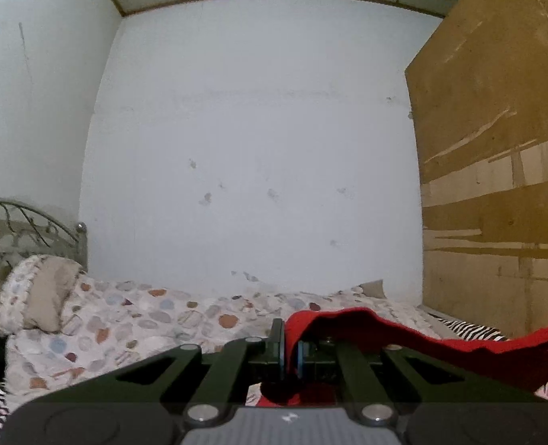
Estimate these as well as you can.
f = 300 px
Q1. is the spot at (445,178) behind the bed located at (135,329) depth-wise
A1. Yep.

Q2. distance camera the spot at (404,127)
Use m.
A2. 1.83 metres.

Q3. How far does the camera sit from the spot at (376,10), in m?
A3. 1.93 metres.

Q4. Distance of the spot at (115,131) from the lens, in m?
A4. 1.86 metres.

Q5. Is the spot at (470,336) nearer the camera than the spot at (347,190), or is it the reverse?
A5. The spot at (470,336).

Q6. Camera distance of the spot at (132,176), in m?
A6. 1.82 metres.

